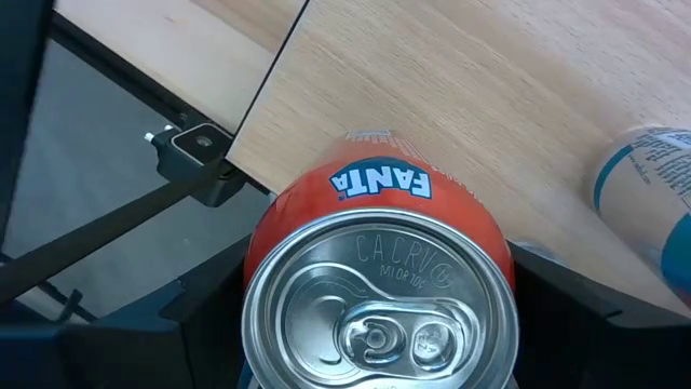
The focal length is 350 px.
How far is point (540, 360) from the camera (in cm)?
7.6
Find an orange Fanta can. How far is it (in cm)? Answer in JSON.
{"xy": [378, 286], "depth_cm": 7.2}
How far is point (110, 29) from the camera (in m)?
0.250
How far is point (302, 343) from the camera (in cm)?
7.4
